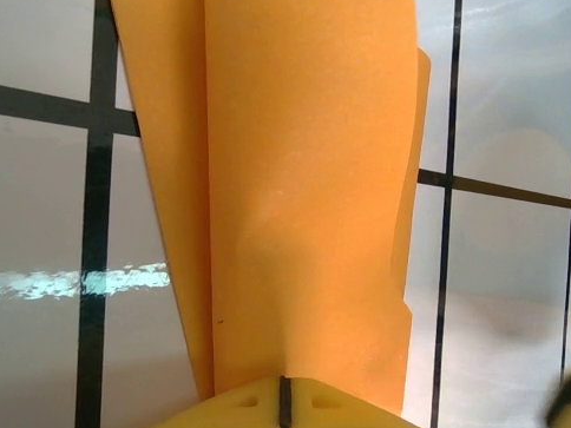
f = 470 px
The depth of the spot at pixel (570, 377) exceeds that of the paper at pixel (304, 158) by 0.025 m.
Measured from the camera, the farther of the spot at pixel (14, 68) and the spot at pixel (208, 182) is the spot at pixel (208, 182).
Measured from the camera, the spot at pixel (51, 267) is 0.068 m away.
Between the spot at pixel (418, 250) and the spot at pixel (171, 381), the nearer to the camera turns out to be the spot at pixel (171, 381).
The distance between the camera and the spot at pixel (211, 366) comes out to 0.086 m.
